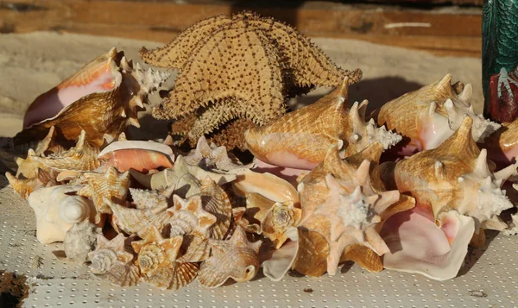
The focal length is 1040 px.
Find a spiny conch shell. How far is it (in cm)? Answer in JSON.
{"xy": [317, 133], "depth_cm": 126.1}
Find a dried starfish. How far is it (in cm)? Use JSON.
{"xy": [239, 71], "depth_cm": 132.9}
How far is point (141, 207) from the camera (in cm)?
117.8
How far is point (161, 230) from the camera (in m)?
1.154
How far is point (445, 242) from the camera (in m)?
1.183
